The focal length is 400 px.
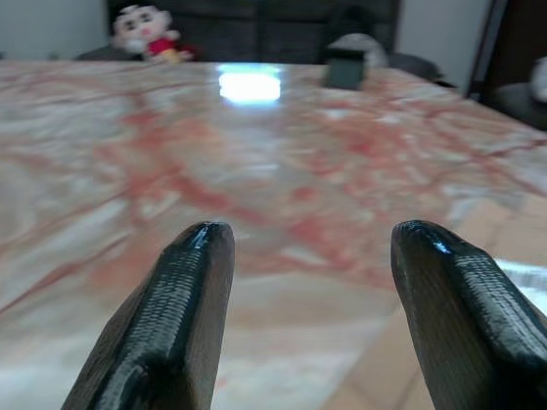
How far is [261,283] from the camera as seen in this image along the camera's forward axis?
0.222 m

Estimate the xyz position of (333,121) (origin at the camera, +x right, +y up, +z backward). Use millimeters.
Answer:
(73, 102, -486)

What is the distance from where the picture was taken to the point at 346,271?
233mm

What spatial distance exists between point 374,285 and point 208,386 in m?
0.165

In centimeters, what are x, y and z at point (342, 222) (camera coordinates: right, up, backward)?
(4.9, -1.2, -28.1)

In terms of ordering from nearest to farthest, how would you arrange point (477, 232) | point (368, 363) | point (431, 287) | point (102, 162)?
point (431, 287) < point (368, 363) < point (477, 232) < point (102, 162)

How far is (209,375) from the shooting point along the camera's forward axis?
0.074 metres

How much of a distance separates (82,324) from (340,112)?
42.1 centimetres

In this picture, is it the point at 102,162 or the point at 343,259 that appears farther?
the point at 102,162

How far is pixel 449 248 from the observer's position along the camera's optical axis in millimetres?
75

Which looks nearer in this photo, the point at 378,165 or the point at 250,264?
the point at 250,264

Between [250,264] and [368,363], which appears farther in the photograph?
[250,264]

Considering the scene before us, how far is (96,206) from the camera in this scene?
0.286m

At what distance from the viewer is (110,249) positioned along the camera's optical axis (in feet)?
0.803

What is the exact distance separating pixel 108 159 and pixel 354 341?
27.4cm

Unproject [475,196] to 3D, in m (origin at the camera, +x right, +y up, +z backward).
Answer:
(0.166, 0.007, -0.324)

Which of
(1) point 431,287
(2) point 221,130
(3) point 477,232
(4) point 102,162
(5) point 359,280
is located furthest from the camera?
(2) point 221,130

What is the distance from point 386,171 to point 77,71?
0.636 meters

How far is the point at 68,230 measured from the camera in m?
0.261

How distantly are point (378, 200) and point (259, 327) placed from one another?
16.0cm

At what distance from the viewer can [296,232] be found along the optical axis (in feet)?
0.877

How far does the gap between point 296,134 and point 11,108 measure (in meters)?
0.347

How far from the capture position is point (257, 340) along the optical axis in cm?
18.6
